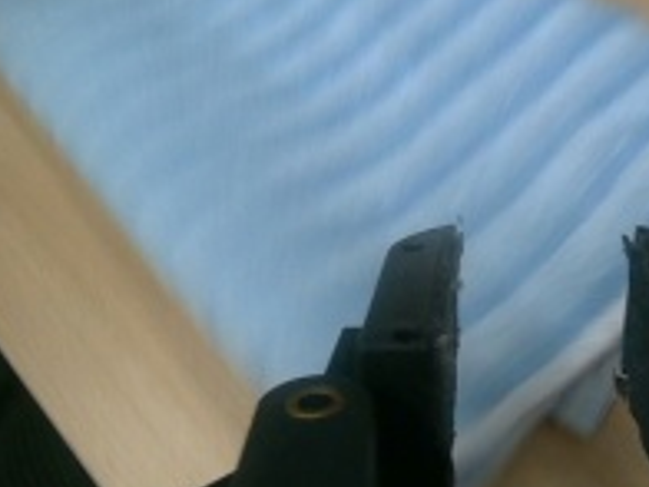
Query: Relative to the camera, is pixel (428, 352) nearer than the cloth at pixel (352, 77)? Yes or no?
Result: Yes.
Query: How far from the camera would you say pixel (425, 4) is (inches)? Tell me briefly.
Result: The range from the camera to pixel (425, 4) is 10 in.
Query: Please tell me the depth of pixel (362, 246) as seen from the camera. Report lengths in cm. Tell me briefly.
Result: Pixel (362, 246) lies at roughly 20 cm from the camera.
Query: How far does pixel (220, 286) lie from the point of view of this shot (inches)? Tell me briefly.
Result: From where the picture was taken, pixel (220, 286) is about 8 in away.
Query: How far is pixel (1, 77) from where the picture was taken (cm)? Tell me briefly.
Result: The camera is separated from pixel (1, 77) by 29 cm.
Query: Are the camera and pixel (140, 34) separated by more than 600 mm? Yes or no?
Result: No.
